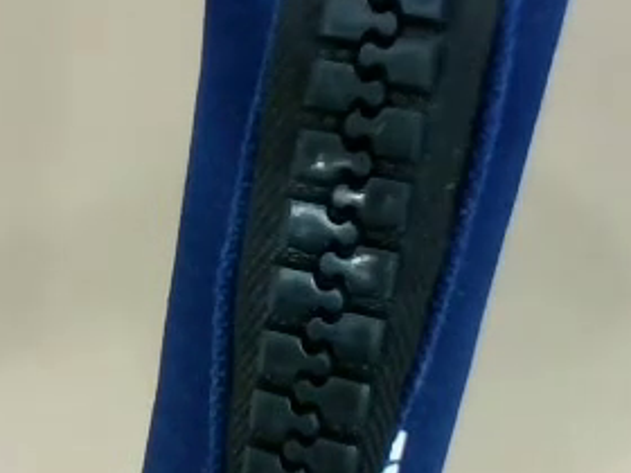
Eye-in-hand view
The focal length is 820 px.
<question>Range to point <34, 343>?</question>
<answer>About 16.5 inches</answer>
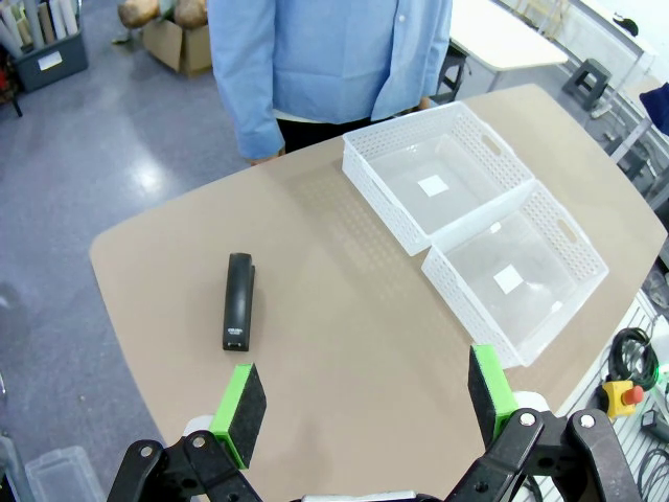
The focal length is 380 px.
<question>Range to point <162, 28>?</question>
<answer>About 71.4 inches</answer>
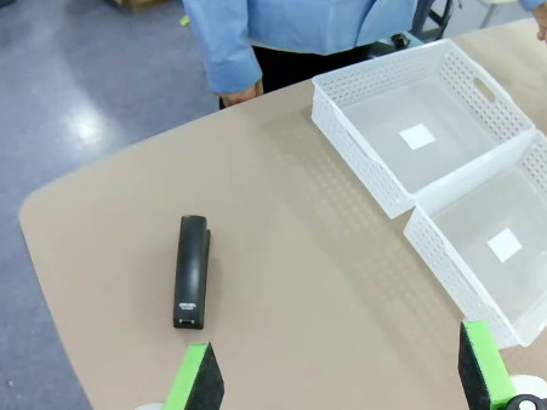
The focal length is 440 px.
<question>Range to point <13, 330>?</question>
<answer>About 49.4 inches</answer>
